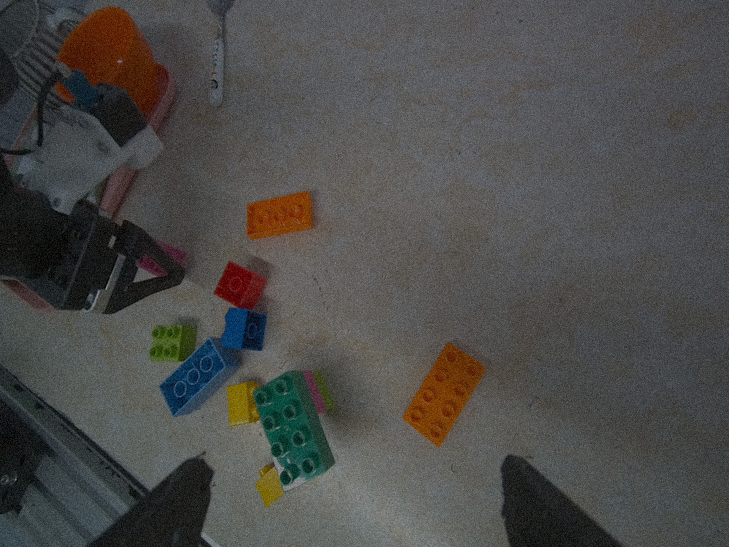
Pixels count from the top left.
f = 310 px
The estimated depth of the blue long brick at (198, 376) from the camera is 25.7 centimeters.
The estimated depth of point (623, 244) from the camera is 22.5 centimeters.
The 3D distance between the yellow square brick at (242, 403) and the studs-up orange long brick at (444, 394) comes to 16.3 centimeters.
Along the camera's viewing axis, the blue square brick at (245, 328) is 25.3 centimeters out.
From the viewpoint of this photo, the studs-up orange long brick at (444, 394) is 21.8 centimeters away.
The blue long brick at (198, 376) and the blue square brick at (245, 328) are 5.9 centimeters apart.
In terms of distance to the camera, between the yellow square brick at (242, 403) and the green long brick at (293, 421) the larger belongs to the yellow square brick.
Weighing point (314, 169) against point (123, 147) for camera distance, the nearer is point (123, 147).
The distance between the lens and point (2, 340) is 35.3 centimeters.
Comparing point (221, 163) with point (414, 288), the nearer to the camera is point (414, 288).
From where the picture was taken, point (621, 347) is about 21.0 centimeters away.
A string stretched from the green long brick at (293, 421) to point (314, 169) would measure 21.2 centimeters.
